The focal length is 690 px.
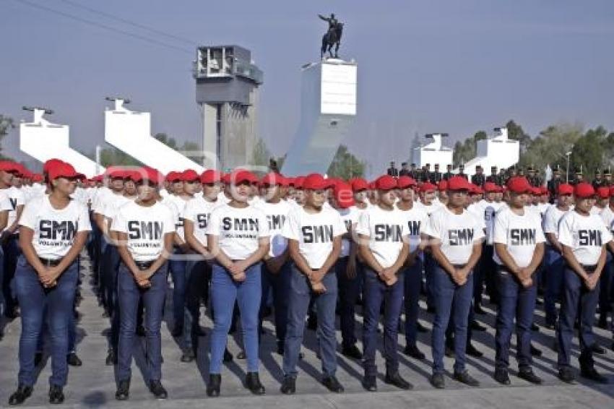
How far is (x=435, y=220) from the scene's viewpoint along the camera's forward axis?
6.58m

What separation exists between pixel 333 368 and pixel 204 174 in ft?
8.27

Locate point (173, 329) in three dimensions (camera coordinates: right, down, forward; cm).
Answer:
(-162, 151, 839)

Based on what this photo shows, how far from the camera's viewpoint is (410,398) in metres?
5.94

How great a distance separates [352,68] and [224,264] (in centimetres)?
1756

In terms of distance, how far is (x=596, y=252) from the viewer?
22.5 ft

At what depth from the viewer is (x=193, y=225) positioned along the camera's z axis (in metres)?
6.89

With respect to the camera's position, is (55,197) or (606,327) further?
(606,327)

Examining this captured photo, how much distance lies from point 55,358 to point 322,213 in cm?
256

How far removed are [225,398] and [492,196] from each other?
21.9 ft

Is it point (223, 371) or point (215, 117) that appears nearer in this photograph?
point (223, 371)

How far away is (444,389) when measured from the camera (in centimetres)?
628

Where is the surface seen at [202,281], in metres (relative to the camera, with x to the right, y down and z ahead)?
(-1.15, 0.85, 7.61)

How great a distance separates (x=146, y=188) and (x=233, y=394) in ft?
6.29

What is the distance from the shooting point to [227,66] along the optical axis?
6712 centimetres

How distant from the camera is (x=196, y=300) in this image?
7.45 m

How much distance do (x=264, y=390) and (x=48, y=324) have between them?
6.18 feet

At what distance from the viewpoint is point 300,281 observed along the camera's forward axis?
6184 millimetres

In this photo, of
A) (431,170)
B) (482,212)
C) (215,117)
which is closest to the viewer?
(482,212)

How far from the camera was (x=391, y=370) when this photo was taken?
6398 millimetres

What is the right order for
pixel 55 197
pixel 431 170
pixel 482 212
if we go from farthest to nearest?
1. pixel 431 170
2. pixel 482 212
3. pixel 55 197

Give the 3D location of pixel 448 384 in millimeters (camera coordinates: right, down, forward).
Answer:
(1325, 1676, 6465)

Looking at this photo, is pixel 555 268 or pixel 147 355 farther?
pixel 555 268
